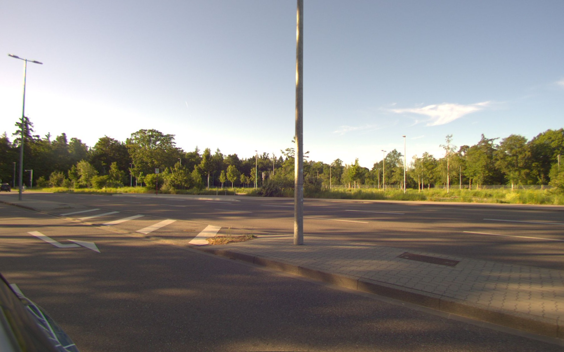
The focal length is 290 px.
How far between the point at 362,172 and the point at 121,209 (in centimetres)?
3739

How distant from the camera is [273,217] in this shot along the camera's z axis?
40.3 feet

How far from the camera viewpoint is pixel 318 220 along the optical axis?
37.2 feet

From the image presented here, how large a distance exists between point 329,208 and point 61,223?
41.9ft

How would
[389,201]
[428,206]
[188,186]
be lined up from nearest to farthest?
[428,206], [389,201], [188,186]

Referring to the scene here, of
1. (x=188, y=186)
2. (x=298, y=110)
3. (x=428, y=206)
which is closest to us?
(x=298, y=110)

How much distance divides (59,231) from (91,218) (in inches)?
149

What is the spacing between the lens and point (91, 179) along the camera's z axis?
60.9m

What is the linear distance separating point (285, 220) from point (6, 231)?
933cm

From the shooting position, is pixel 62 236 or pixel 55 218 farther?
pixel 55 218

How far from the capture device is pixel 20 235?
865 centimetres

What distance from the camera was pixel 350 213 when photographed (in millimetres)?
13748

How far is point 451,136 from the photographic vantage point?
1526 inches

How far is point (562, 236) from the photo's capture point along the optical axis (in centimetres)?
738

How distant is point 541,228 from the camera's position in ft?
28.4

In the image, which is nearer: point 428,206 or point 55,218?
point 55,218

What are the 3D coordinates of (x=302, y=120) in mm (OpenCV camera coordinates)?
(528, -1142, 6298)

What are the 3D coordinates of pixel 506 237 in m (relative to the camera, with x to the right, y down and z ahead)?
(5.74, 1.53, 7.35)

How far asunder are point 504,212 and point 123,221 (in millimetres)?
16753

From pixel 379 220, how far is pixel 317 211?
4.30 meters

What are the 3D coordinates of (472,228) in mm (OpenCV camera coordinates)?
(5938, 1585, 8944)

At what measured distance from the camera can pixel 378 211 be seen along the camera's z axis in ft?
48.7
